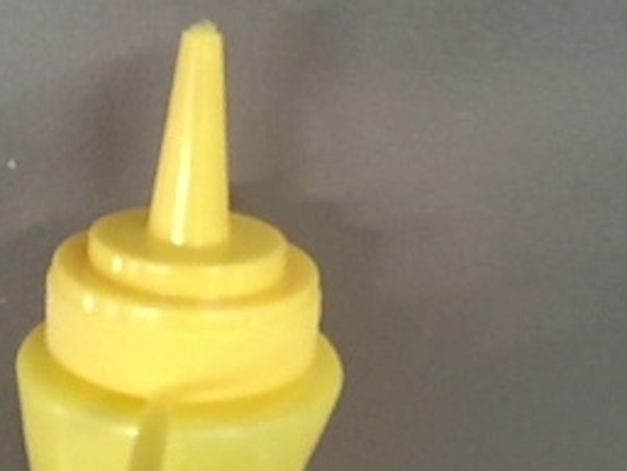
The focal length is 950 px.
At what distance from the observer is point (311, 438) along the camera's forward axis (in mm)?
130

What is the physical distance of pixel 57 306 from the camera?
125 millimetres

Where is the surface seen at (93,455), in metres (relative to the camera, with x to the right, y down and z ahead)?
(-0.028, 0.028, 0.118)

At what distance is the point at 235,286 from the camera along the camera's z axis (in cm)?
12.2

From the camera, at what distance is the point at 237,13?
0.479 feet

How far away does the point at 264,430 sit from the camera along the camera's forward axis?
0.121 metres

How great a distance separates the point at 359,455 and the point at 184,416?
62 mm

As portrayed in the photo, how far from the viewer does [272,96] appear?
150 millimetres

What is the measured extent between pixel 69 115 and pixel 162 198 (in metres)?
0.032

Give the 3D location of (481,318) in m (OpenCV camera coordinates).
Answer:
(0.029, 0.014, 0.166)

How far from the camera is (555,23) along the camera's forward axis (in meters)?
0.151

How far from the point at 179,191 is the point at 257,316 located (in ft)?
0.065

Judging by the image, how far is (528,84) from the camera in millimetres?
154

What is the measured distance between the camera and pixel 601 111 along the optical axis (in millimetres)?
156

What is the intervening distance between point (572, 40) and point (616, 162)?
0.071ft

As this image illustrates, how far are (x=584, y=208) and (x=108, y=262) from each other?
8.2 cm

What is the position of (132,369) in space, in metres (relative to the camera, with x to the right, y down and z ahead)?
(-0.023, 0.017, 0.119)
